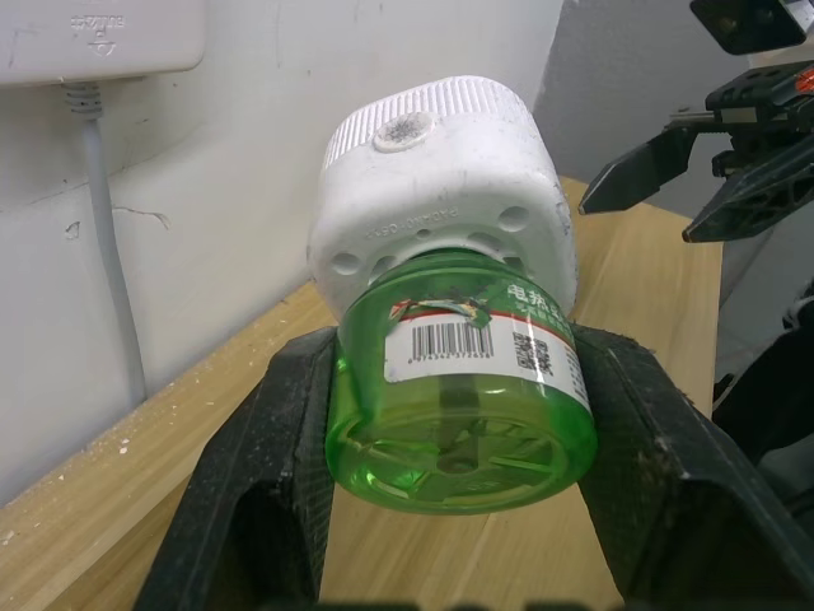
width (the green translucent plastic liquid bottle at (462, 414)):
0.035 m
